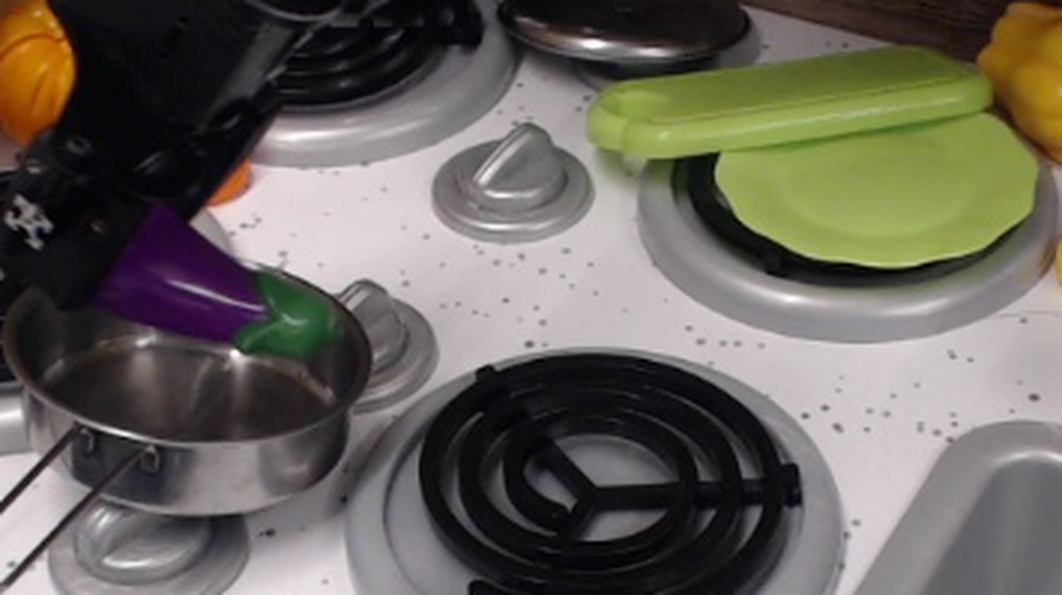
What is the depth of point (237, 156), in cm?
47.5
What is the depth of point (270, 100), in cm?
46.5
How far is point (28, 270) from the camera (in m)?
0.456
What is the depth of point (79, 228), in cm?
42.6
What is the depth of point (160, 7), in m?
0.408
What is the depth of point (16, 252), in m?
0.454
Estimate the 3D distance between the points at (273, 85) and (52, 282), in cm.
7.6
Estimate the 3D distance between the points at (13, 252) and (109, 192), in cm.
4.9
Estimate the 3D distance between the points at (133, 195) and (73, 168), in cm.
2.6
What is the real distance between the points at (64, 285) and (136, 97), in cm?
5.3
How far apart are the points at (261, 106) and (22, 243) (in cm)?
7.0
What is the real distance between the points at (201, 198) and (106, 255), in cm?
6.5
